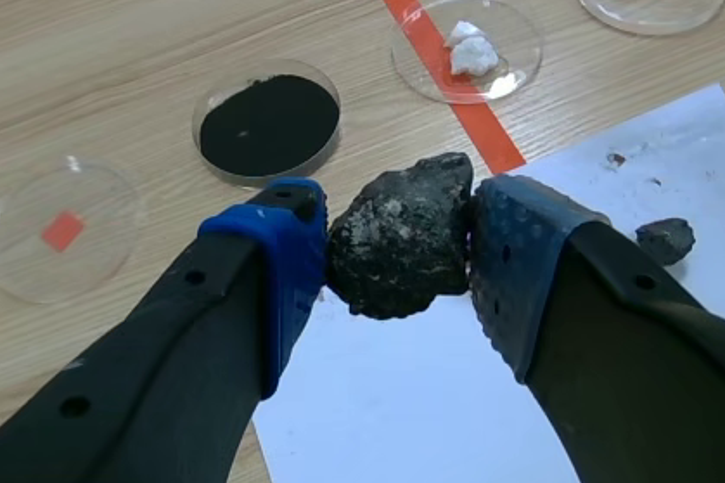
The physical width of the rough dark grey mineral at column 398, row 239 comes out to 3 cm.
